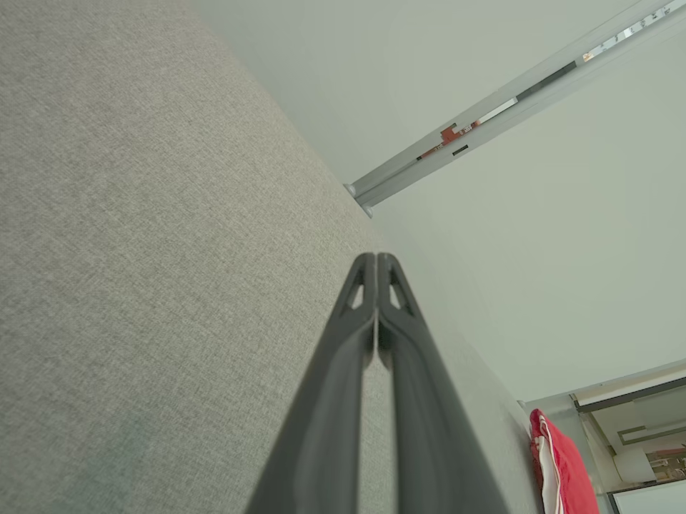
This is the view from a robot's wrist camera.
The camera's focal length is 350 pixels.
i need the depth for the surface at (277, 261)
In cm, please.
Around 26.6 centimeters.
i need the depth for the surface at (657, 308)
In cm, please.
Around 86.9 centimeters.
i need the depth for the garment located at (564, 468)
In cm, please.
Around 51.7 centimeters.
